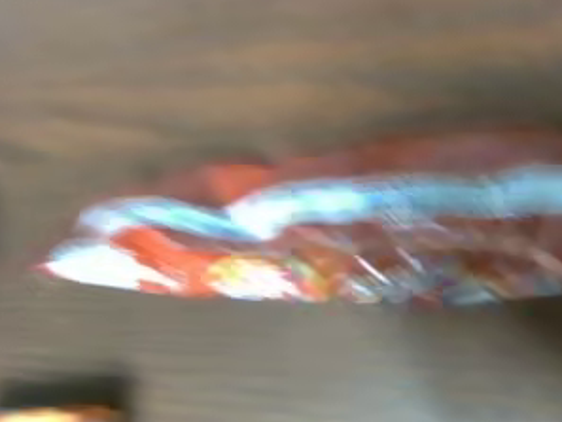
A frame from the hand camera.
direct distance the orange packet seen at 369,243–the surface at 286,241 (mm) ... 27
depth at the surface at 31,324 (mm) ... 246
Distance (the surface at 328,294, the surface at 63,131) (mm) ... 144
